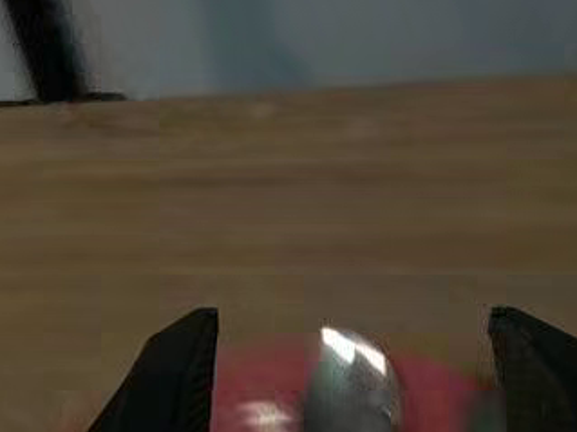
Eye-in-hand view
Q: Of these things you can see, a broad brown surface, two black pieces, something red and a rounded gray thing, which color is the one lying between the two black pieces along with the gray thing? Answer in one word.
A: Red
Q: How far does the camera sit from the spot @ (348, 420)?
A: 26 centimetres
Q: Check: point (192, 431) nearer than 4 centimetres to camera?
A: no
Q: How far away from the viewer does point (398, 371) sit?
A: 29 centimetres
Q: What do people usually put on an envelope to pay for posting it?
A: A postage stamp
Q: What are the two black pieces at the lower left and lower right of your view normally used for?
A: They look like your gripper's fingers, which are used for grasping and holding objects.
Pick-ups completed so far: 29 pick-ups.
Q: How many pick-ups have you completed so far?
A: I have completed 29 pick-ups so far.
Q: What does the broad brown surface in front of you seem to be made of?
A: It seems to be made of wood.
